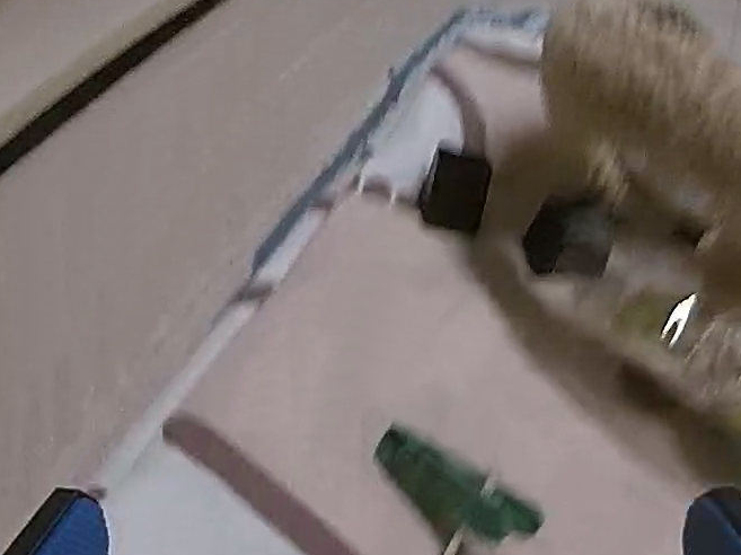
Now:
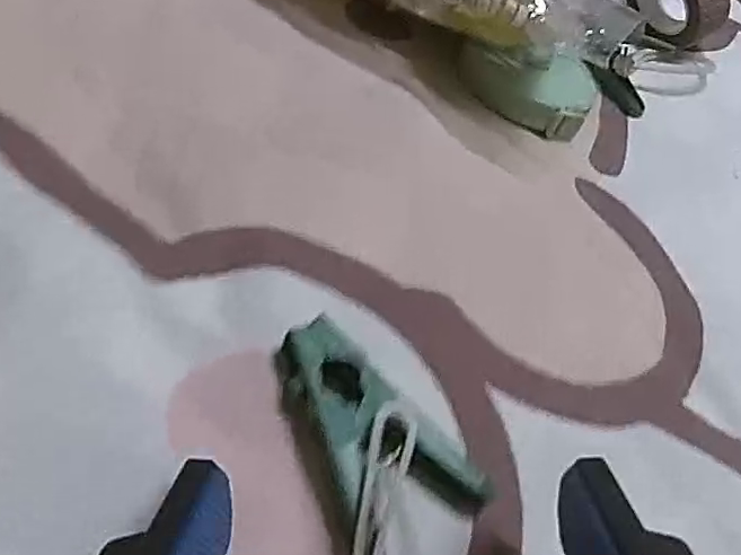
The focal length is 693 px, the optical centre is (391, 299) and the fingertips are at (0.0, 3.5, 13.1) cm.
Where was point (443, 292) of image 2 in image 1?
out of view
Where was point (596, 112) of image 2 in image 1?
out of view
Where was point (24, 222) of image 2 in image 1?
out of view
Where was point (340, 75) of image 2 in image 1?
[605, 466]
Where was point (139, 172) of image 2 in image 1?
out of view
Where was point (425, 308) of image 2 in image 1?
out of view
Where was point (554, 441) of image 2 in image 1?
out of view
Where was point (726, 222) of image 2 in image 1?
out of view
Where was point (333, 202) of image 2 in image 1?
out of view
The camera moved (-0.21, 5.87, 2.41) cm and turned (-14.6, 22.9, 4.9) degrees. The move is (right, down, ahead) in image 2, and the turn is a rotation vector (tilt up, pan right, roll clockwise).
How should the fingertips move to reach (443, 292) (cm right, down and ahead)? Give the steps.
In image 1: out of view, so can't triangulate
Depth: about 16.3 cm
Right of the camera = (x - centre x) * depth / focal length = (443 - 391) * 16.3 / 693 = 1.2 cm
Down from the camera = (y - centre y) * depth / focal length = (292 - 299) * 16.3 / 693 = -0.2 cm
From the fingertips = (right, down, depth) - fingertips = (1.2, -0.2, 16.3) - (0.0, 3.5, 13.1) = (1.2, -3.7, 3.2) cm
If I closed now, would that point be between the fingertips? no
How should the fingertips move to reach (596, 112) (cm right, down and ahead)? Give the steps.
In image 1: out of view, so can't triangulate
Depth: about 23.2 cm
Right of the camera: about 7.3 cm
Down from the camera: about -6.7 cm
From the fingertips = (right, down, depth) - fingertips = (7.3, -6.7, 23.2) - (0.0, 3.5, 13.1) = (7.3, -10.2, 10.1) cm
If I closed now, would that point be between the fingertips? no
